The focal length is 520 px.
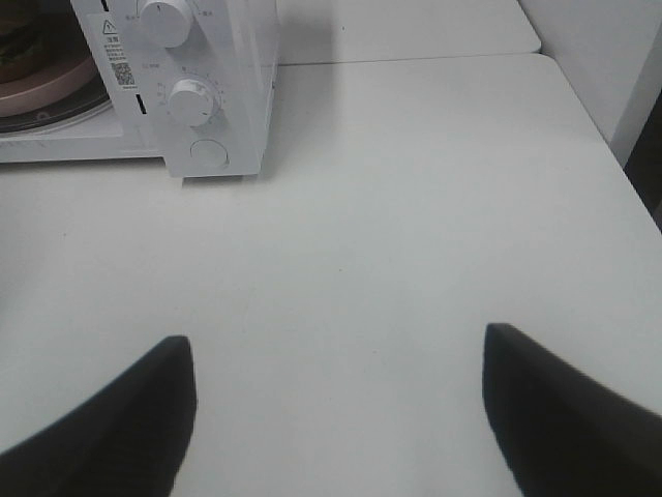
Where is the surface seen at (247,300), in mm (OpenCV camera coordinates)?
(-70, 60, 436)

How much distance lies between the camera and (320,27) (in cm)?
77.3

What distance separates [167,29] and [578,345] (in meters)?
0.396

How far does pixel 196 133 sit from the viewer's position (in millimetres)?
484

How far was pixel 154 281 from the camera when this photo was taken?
45.4 centimetres

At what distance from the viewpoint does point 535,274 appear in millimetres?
445

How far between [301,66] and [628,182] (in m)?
0.418

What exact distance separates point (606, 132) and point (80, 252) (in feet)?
1.803

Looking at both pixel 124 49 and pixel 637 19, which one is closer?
pixel 124 49

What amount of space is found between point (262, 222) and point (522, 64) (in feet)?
1.383

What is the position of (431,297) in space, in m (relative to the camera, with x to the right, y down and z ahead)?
(0.084, 0.057, 0.433)

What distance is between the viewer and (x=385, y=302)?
0.430 m

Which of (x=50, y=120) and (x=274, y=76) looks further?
(x=274, y=76)

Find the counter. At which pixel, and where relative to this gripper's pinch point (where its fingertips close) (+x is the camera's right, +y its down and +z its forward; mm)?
[414,207], offset (81, -53, 386)

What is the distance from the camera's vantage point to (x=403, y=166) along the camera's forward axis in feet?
1.804

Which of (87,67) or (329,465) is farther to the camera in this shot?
(87,67)

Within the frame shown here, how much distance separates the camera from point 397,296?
0.434 metres

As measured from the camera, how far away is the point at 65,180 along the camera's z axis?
21.68 inches
